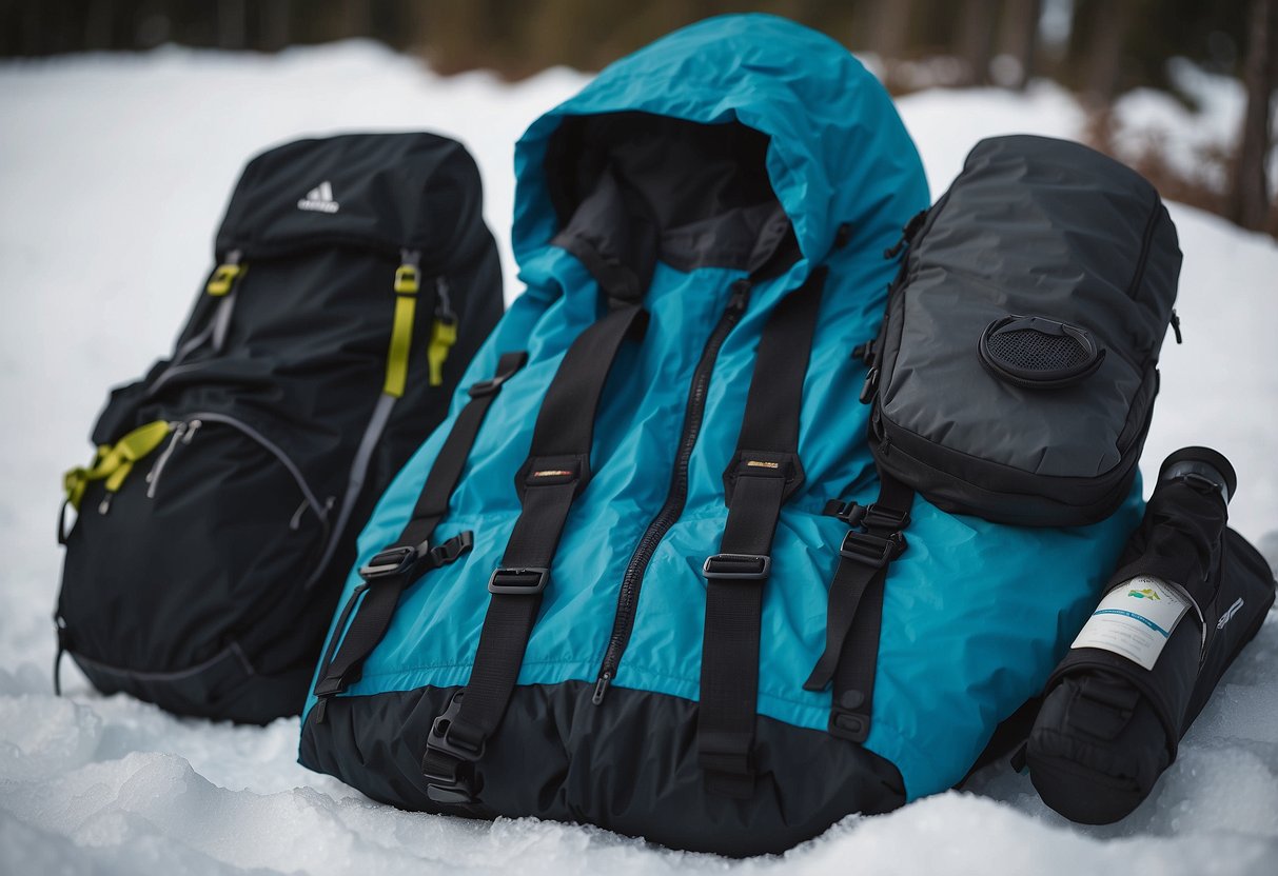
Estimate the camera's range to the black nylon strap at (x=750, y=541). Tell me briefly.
About 92.0 cm.
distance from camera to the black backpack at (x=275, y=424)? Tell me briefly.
Roughly 119.4 cm from the viewpoint.
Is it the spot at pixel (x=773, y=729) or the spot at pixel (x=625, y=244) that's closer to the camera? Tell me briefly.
I'd say the spot at pixel (x=773, y=729).
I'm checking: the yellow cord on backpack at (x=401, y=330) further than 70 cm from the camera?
yep
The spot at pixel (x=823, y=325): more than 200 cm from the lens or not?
nope
